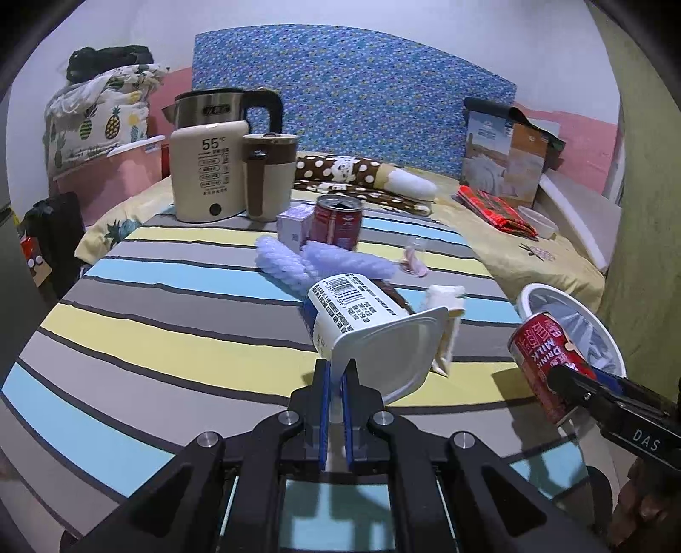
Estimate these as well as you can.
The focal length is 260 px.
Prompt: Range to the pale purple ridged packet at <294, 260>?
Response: 0.255 m

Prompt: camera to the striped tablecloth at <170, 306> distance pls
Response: 0.219 m

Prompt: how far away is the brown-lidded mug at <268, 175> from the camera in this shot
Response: 0.335 m

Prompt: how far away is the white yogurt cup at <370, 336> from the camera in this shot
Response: 0.110 m

